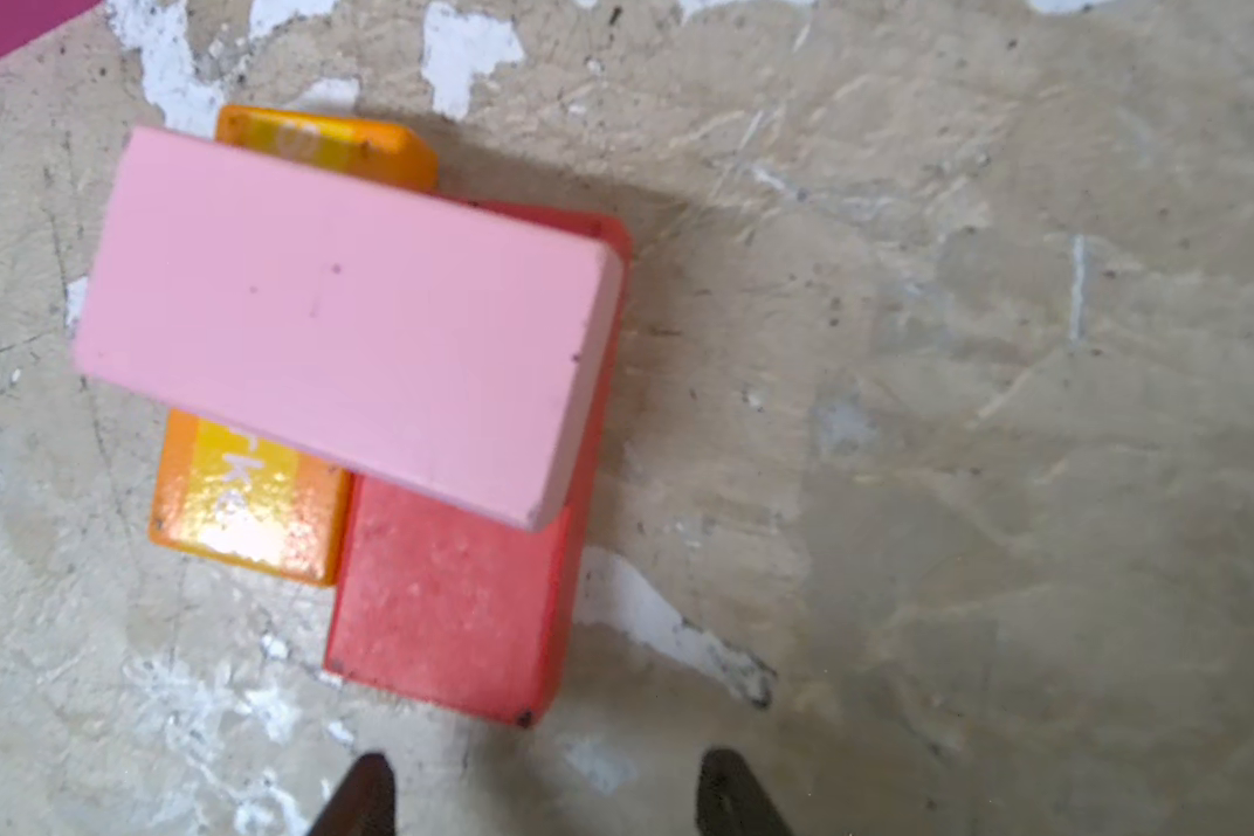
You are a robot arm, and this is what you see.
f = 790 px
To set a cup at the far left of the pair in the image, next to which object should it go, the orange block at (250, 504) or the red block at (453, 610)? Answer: the orange block
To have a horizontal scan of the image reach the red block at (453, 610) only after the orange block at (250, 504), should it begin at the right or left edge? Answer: left
